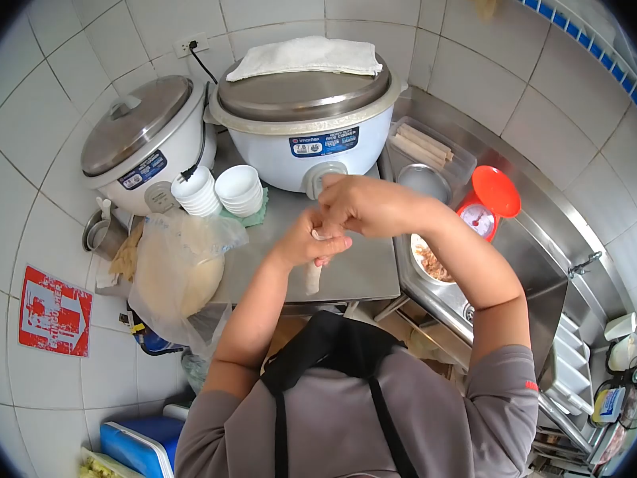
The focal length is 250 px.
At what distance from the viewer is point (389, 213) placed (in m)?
0.225

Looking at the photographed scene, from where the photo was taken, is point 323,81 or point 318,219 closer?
point 318,219

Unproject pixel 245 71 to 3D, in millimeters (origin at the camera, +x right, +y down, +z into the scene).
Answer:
(-149, -347, 402)

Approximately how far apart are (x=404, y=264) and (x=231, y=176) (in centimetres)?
46.6

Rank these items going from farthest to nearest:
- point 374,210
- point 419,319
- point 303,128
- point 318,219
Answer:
point 419,319, point 303,128, point 318,219, point 374,210

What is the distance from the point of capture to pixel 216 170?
0.771 meters

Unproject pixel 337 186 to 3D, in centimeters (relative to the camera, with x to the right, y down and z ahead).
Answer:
(2.0, -5.5, 25.1)

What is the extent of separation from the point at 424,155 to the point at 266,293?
692 millimetres

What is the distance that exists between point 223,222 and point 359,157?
0.338m

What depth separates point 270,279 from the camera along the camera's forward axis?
32.4cm

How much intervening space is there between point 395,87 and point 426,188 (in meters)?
0.315

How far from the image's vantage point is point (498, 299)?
247 millimetres

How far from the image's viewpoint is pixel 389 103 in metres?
0.410

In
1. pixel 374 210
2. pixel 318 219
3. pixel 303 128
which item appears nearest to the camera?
pixel 374 210

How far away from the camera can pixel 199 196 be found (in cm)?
54.3

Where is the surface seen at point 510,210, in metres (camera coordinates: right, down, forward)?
(0.513, -0.080, 0.500)

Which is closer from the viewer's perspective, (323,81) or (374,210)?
(374,210)

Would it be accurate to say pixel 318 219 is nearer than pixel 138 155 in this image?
Yes

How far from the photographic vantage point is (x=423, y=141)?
0.745 m

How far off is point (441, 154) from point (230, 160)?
755mm

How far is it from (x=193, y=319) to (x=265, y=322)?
1.065 feet

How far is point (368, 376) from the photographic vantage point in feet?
0.827

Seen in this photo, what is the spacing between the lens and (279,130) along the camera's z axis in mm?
395
